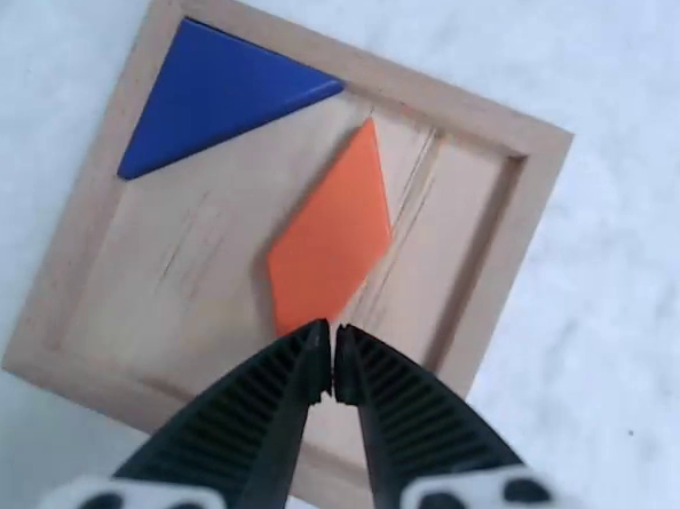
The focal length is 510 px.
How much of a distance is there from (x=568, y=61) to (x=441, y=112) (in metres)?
0.040

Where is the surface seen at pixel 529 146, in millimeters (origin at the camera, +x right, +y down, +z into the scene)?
(50, -28, 135)

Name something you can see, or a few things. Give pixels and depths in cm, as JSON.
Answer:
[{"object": "tray", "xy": [542, 172], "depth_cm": 13.5}, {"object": "blue triangle", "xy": [213, 90], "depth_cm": 14.0}]

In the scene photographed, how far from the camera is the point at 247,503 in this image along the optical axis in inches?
3.09

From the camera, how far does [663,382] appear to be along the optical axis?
137 mm

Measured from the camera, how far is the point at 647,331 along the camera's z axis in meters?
0.138

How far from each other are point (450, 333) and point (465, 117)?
58 millimetres

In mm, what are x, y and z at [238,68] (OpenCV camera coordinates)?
(-27, -50, 140)

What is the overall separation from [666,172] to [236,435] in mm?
130

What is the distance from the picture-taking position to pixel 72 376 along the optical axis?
14.2cm

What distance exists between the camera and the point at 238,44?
0.462 feet

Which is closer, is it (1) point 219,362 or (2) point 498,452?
(2) point 498,452

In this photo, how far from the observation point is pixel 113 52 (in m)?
0.151

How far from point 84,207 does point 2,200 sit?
2.7cm

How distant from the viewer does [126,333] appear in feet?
0.476

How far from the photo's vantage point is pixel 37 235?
14.9 cm

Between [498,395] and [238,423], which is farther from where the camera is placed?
[498,395]

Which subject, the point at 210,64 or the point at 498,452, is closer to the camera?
the point at 498,452
